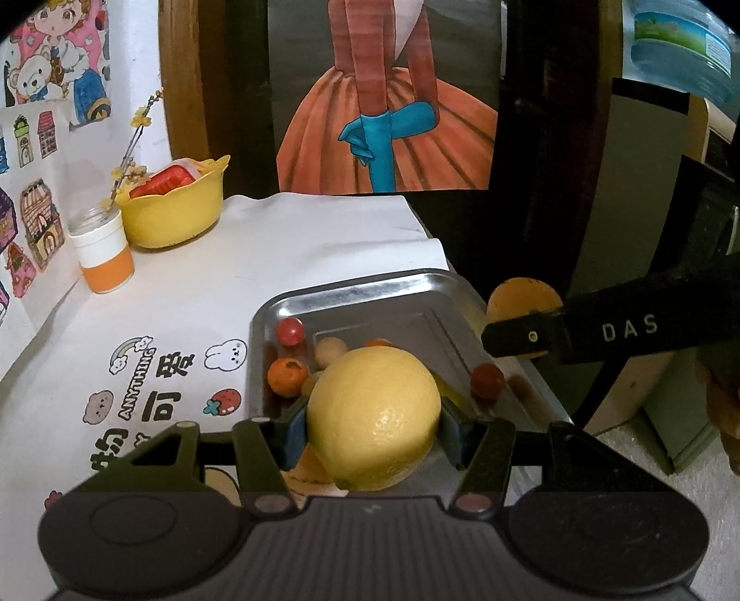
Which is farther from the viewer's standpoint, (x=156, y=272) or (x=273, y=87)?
(x=273, y=87)

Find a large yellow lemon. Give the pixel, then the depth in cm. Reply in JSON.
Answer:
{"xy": [373, 419], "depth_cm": 11.4}

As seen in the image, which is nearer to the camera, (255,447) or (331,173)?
(255,447)

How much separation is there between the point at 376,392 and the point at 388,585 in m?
0.081

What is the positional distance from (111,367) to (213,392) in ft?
0.424

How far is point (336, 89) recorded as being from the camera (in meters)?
0.682

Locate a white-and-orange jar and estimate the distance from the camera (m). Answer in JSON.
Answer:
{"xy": [102, 252], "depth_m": 0.330}

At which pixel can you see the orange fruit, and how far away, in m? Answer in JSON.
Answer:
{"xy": [523, 294], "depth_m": 0.173}

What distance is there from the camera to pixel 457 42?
2.094 feet

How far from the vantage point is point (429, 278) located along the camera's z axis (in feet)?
1.119

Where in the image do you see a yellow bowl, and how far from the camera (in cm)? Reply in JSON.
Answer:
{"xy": [174, 215], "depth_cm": 40.2}

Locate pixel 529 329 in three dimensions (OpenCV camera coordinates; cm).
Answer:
(7.1, 0.4, 14.5)

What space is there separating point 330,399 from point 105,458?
20.9 cm

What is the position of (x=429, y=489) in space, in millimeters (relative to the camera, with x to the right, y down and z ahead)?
(34, 100, 184)

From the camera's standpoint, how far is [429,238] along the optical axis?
1.539 feet

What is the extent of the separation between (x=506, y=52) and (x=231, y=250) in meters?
0.867

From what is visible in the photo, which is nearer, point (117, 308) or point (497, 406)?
point (497, 406)

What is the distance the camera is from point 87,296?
0.351 meters

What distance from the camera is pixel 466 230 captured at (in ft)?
3.276

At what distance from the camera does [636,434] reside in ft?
2.668

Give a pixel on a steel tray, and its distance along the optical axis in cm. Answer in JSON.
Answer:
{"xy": [361, 289], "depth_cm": 33.2}

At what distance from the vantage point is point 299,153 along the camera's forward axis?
766 millimetres
